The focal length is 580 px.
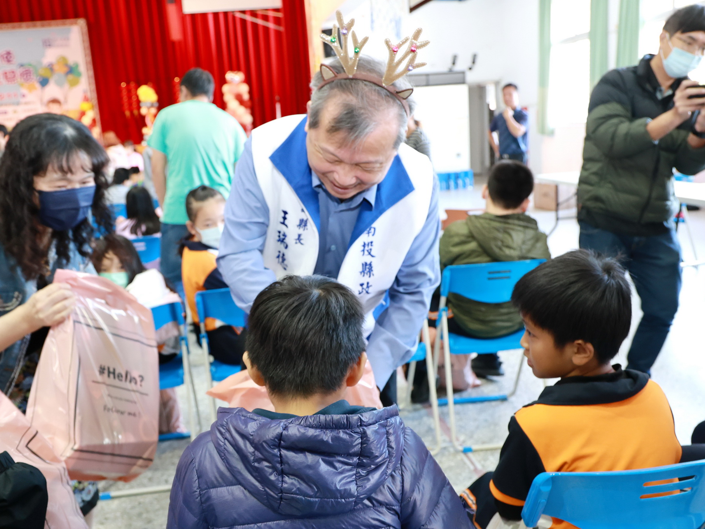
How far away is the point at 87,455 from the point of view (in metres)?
1.34

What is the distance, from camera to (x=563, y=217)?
7.59 meters

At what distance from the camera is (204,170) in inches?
127

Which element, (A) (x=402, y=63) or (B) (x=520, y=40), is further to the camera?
(B) (x=520, y=40)

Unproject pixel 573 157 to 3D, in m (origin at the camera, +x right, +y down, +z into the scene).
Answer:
(3.49, -1.70, 9.56)

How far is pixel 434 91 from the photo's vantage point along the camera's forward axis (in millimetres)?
10476

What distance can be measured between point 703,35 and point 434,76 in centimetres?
902

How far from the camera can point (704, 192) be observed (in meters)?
3.79

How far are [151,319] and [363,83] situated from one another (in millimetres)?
884

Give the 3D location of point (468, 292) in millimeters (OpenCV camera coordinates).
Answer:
(455, 110, 2340)

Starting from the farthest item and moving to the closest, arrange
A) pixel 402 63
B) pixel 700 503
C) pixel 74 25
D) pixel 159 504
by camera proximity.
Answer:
pixel 74 25, pixel 159 504, pixel 402 63, pixel 700 503

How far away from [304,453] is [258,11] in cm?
1079

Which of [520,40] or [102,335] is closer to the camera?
[102,335]

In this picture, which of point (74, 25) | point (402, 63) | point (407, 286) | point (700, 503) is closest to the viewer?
point (700, 503)

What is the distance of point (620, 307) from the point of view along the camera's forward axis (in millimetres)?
1252

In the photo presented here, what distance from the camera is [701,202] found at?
11.4 feet

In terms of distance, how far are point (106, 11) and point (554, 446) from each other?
439 inches

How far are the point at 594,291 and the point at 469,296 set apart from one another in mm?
1111

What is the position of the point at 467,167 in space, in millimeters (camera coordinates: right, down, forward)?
(2072, -1743, 10793)

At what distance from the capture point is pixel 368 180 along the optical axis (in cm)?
131

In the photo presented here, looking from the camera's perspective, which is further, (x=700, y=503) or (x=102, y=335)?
(x=102, y=335)

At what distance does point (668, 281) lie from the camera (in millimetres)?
2347

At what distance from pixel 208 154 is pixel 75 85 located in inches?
329
